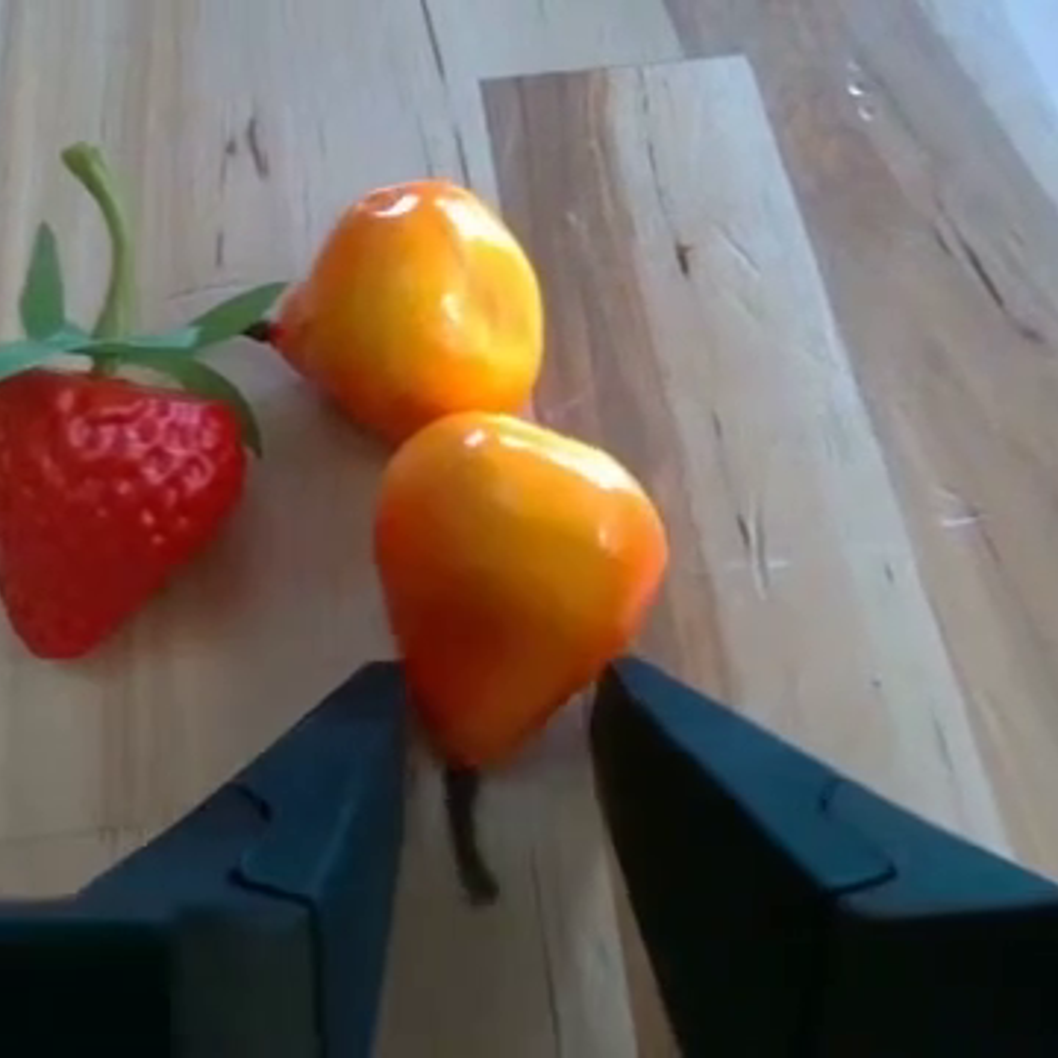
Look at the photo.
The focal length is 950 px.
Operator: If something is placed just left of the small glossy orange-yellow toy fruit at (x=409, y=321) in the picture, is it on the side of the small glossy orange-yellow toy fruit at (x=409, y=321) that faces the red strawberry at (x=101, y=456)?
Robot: yes
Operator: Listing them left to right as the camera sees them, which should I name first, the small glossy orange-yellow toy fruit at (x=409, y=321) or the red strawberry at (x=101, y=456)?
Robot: the red strawberry
